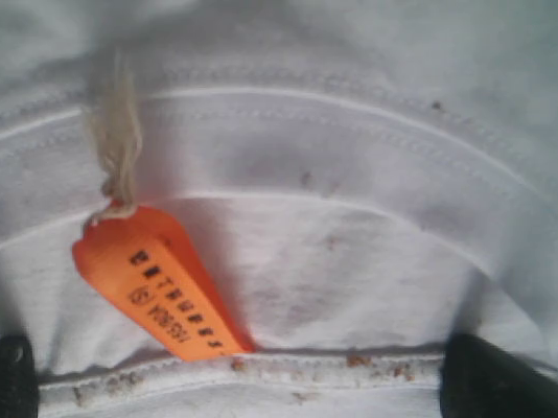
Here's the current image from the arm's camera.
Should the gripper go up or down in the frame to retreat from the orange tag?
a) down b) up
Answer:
a) down
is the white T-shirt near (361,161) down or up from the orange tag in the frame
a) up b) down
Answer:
a) up
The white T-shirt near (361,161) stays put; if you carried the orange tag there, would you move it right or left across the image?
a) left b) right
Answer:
b) right
